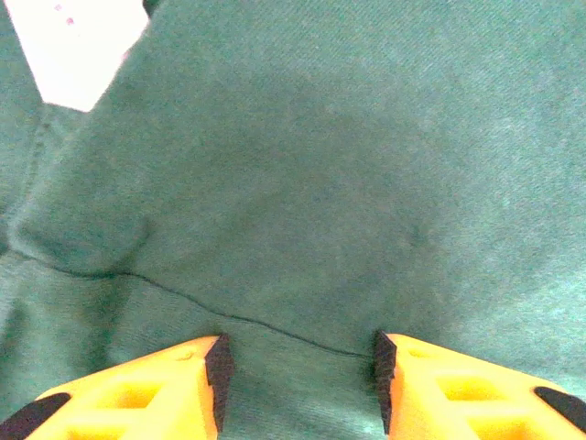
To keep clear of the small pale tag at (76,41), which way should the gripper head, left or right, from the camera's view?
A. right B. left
A
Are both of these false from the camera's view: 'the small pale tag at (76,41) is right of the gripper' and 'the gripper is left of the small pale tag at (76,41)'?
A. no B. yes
B
